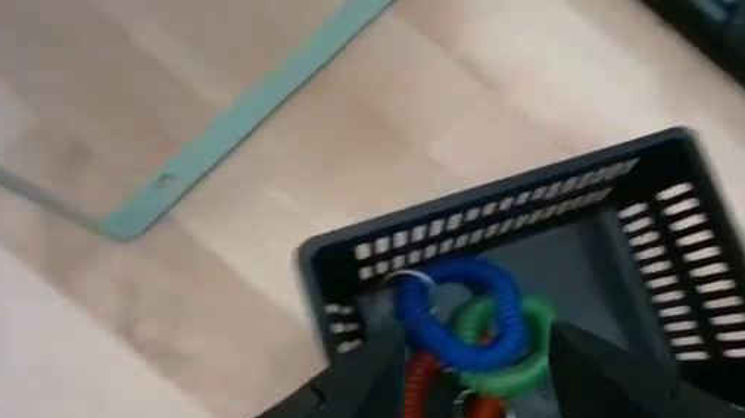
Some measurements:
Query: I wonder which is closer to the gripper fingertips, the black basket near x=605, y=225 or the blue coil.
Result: The blue coil.
